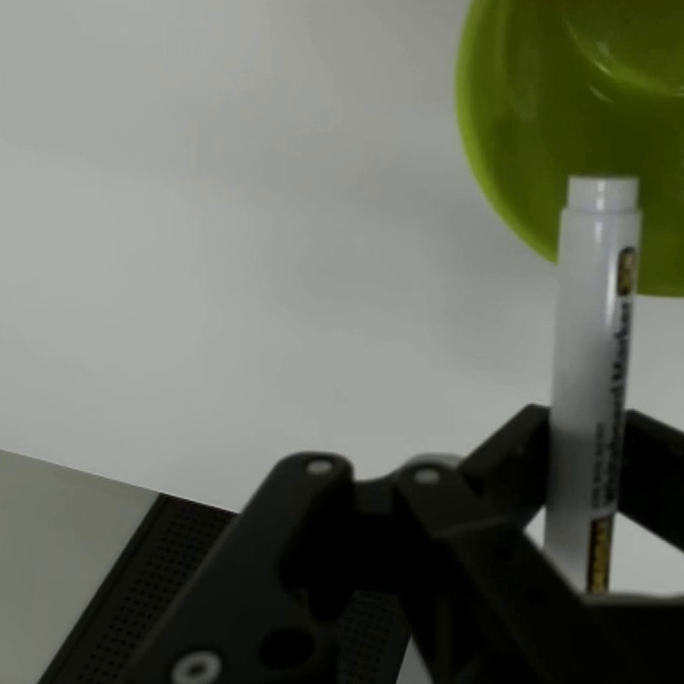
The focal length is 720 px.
Query: width of the marker at [592, 379]? Reply in plain English.
Result: 0.6 inches, roughly.
Query: distance camera the marker at [592, 379]
Reply in plain English.
Result: Around 5.5 inches.
